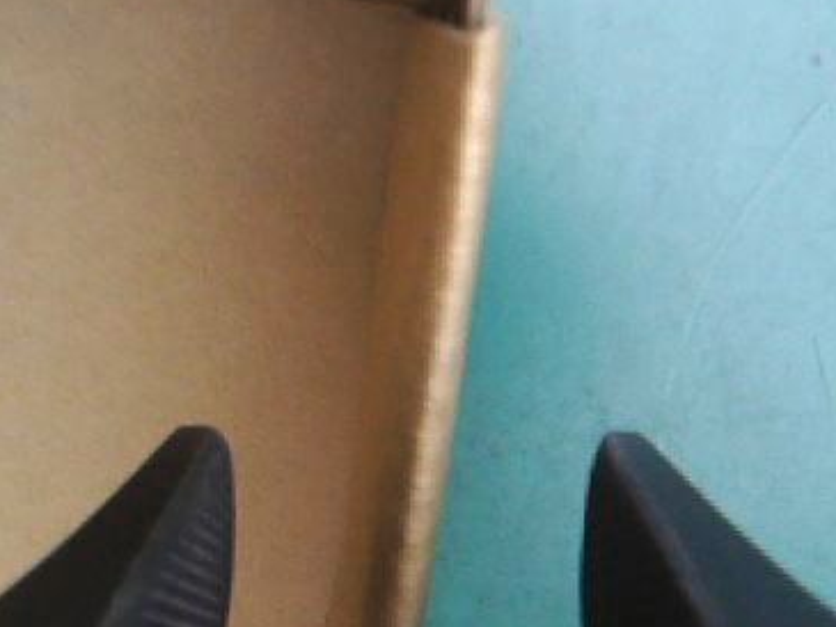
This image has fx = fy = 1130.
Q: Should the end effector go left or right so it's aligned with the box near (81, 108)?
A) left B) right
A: A)
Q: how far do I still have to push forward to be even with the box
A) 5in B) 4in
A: B)
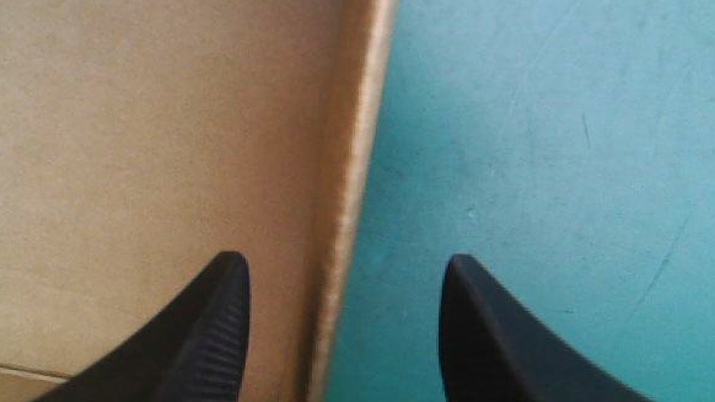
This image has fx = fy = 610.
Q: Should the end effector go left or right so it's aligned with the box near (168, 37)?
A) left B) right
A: A)
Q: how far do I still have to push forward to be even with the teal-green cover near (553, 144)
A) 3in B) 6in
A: A)
